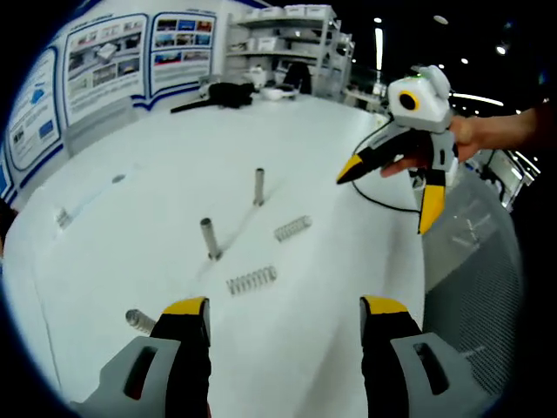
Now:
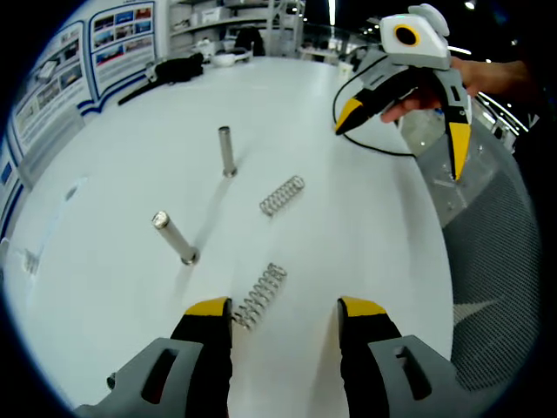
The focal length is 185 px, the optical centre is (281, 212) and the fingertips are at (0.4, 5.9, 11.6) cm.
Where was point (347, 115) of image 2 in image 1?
[347, 170]
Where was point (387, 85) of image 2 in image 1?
[388, 145]
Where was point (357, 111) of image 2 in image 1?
[356, 166]
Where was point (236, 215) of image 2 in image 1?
[255, 235]
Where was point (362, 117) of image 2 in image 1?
[361, 172]
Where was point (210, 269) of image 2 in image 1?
[226, 268]
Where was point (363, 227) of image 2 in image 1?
[348, 264]
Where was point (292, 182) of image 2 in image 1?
[303, 220]
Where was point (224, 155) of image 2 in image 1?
[256, 190]
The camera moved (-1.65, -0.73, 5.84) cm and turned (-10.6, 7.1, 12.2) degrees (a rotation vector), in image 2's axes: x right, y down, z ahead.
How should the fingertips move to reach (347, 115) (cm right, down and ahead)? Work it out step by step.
Same point in image 1: (347, 170)
Lens distortion: too large to triangulate
Depth ~ 16.9 cm
Right of the camera ~ 7.1 cm
Down from the camera ~ -10.4 cm
From the fingertips = (right, down, depth) - fingertips = (7.1, -10.4, 16.9) - (0.4, 5.9, 11.6) = (6.7, -16.3, 5.3) cm
Between the fingers? no
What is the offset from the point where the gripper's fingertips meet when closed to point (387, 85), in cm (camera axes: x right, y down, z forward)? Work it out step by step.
Same point in image 1: (388, 145)
Lens distortion: too large to triangulate
Depth ~ 14.2 cm
Right of the camera ~ 11.7 cm
Down from the camera ~ -14.0 cm
From the fingertips = (right, down, depth) - fingertips = (11.7, -14.0, 14.2) - (0.4, 5.9, 11.6) = (11.3, -19.9, 2.6) cm
Between the fingers? no
